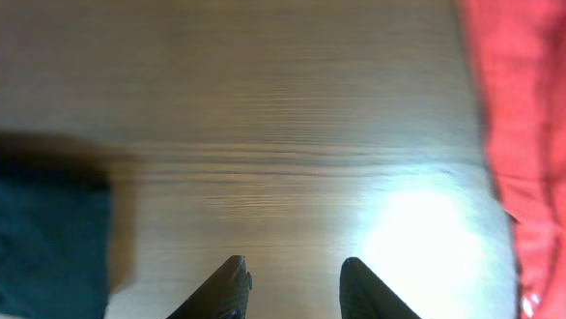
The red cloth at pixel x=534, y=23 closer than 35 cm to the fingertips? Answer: yes
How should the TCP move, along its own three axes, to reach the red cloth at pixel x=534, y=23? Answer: right 17.1 cm, then up 6.6 cm, then forward 17.0 cm
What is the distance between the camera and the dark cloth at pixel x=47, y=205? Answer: approximately 25.7 cm
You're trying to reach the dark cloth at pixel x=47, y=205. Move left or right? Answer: left
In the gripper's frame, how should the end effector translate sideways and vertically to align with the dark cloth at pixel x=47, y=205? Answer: left 20.4 cm, then down 7.2 cm
